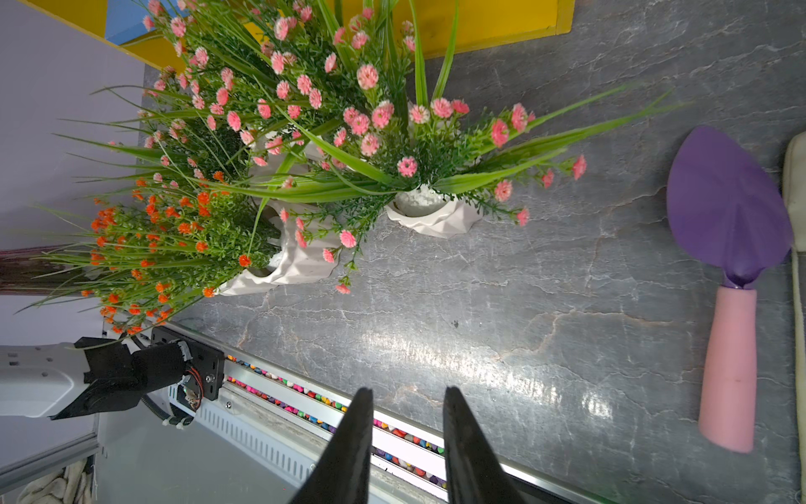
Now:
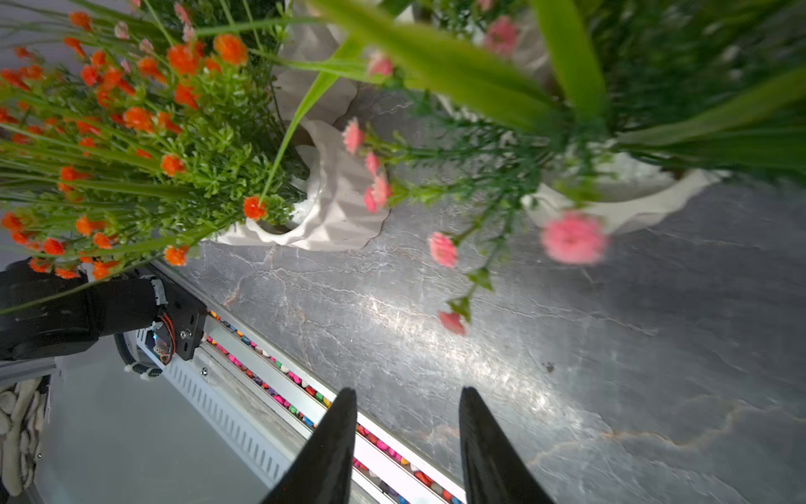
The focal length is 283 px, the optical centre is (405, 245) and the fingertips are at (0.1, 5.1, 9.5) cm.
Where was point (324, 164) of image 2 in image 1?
[287, 226]
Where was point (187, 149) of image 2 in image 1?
[206, 236]
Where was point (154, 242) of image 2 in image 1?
[192, 293]
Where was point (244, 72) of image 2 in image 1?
[231, 190]
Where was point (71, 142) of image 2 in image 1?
[143, 245]
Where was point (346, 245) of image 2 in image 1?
[314, 276]
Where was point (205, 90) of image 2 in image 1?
[213, 206]
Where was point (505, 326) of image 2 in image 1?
[426, 305]
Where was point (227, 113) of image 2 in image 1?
[225, 213]
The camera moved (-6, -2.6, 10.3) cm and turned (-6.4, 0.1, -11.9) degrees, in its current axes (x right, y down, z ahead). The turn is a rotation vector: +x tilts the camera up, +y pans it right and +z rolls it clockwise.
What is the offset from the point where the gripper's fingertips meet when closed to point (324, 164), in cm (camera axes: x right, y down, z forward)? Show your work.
In image 1: (287, 226)
Lens distortion: small
Without the rotation = (287, 226) rotated by (6.4, -0.1, 11.9) degrees = (294, 169)
Parallax in x = 294 - 324 = -30 px
Pixels from centre = 294 - 405 = -111 px
Depth = (focal length × move right - pixels from centre × move ahead) / parallax = (283 × (-6) - (-111) × 10.3) / (-30) = (-1698 - (-1143.3)) / (-30) = -554.7 / (-30) = 18.5 cm
Right of the camera ≈ -5.2 cm
Down from the camera ≈ -4.9 cm
From the fingertips = (right, down, depth) - fingertips = (-5.2, -4.9, 18.5) - (0.1, 5.1, 9.5) = (-5.3, -10.0, 9.0) cm
Between the fingers? no
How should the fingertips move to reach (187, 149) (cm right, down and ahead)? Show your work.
In image 1: (206, 236)
Lens distortion: small
Without the rotation = (206, 236) rotated by (6.4, -0.1, 11.9) degrees = (211, 162)
Parallax in x = 211 - 187 = 24 px
Pixels from centre = 211 - 405 = -194 px
Depth = (focal length × move right - pixels from centre × move ahead) / parallax = (283 × (-6) - (-194) × 10.3) / 24 = (-1698 - (-1998.2)) / 24 = 300.2 / 24 = 12.5 cm
Right of the camera ≈ -9.7 cm
Down from the camera ≈ -4.0 cm
From the fingertips = (right, down, depth) - fingertips = (-9.7, -4.0, 12.5) - (0.1, 5.1, 9.5) = (-9.8, -9.1, 3.0) cm
Between the fingers? no
